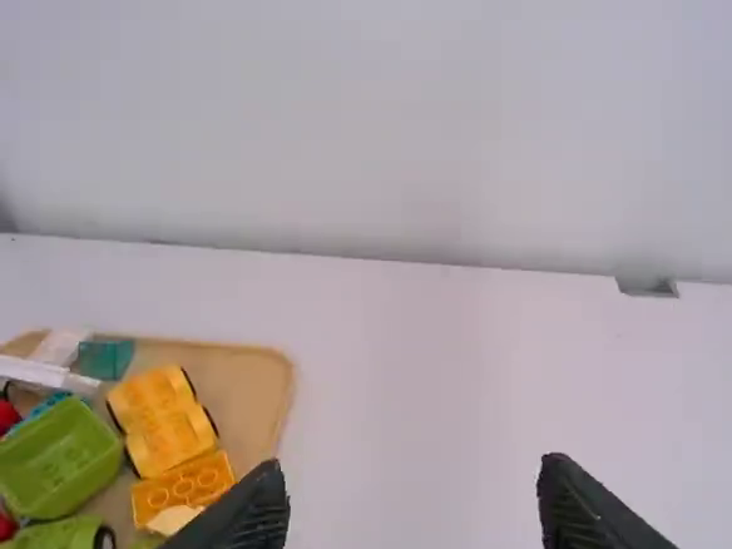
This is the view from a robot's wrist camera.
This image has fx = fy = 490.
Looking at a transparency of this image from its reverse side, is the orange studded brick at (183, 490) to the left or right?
Right.
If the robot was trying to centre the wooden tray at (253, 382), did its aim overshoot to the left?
No.
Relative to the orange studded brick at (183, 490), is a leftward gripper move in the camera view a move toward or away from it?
Toward.
